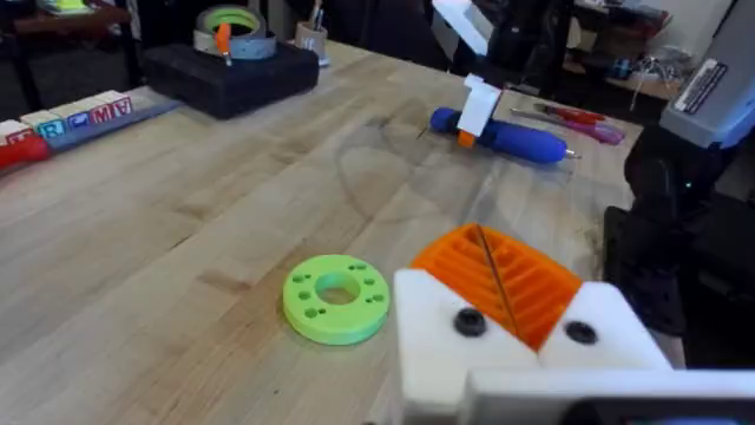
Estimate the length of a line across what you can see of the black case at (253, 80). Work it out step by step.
True size ≈ 26.4 cm
Edges: (148, 82), (316, 80)
Size in pixels = √((316 − 148)² + (82 − 80)²) = 168 px
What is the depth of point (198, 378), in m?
0.298
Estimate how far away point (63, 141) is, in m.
0.501
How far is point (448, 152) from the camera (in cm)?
63.7
